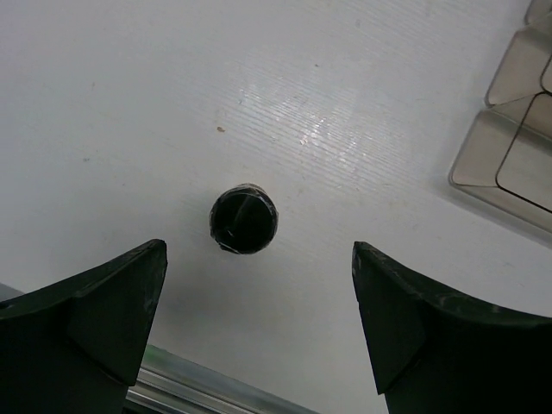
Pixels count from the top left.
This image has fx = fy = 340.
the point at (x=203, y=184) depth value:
11.9 in
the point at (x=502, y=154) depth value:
12.3 in
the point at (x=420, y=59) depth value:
11.9 in
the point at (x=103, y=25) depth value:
11.2 in
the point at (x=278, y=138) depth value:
11.9 in
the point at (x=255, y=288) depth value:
12.3 in
